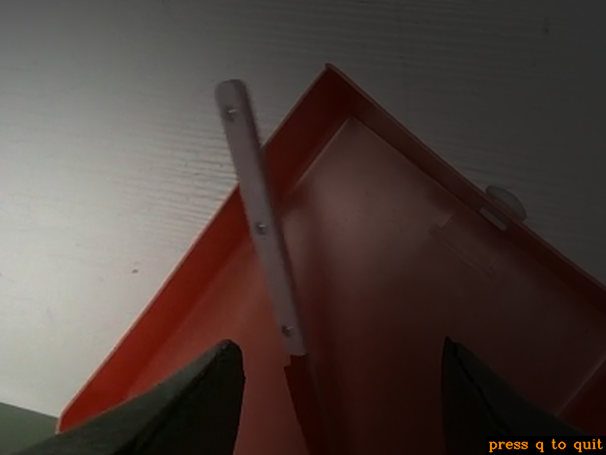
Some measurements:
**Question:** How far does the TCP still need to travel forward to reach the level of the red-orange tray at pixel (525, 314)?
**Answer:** Around 10.1 cm to go.

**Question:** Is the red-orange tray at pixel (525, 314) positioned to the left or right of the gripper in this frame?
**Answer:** right

